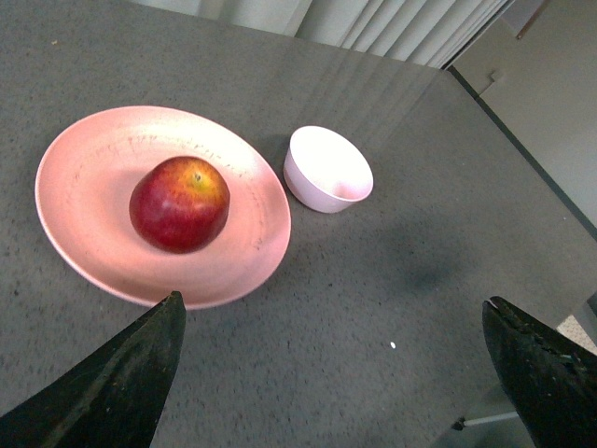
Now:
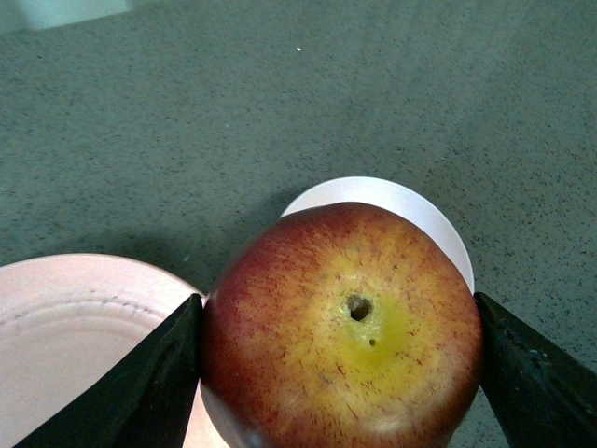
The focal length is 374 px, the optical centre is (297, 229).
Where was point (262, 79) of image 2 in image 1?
[271, 77]
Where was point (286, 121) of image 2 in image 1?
[285, 102]
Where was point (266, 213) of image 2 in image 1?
[275, 138]
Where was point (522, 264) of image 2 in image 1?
[394, 202]
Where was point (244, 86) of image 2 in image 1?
[262, 77]
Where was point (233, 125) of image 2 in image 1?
[256, 93]
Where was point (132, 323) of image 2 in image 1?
[211, 159]
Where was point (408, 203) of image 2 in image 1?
[350, 148]
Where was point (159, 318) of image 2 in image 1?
[226, 161]
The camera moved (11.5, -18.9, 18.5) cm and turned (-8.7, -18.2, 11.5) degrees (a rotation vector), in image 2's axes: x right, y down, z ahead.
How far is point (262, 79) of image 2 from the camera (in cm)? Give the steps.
Match in image 1: (271, 77)
Lens distortion: small
Without the rotation = (271, 77) rotated by (8.7, 18.2, -11.5) degrees = (354, -1)
Shift in x = 354 - 262 = 92 px
Pixels from centre = 354 - 297 = 57 px
Depth = (focal length · move right - pixels from centre · move ahead) / shift = (374 · 11.5 - 57 · 18.5) / 92 = (4301 - 1054.5) / 92 = 3246.5 / 92 = 35.3 cm
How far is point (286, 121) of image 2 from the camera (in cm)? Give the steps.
Match in image 1: (285, 102)
Lens distortion: small
Without the rotation = (285, 102) rotated by (8.7, 18.2, -11.5) degrees = (375, 22)
Shift in y = 22 - 121 = -99 px
Pixels from centre = 22 - 229 = -207 px
Depth = (focal length · move down - pixels from centre · move ahead) / shift = (374 · (-18.9) - (-207) · 18.5) / (-99) = (-7068.6 - (-3829.5)) / (-99) = -3239.1 / (-99) = 32.7 cm
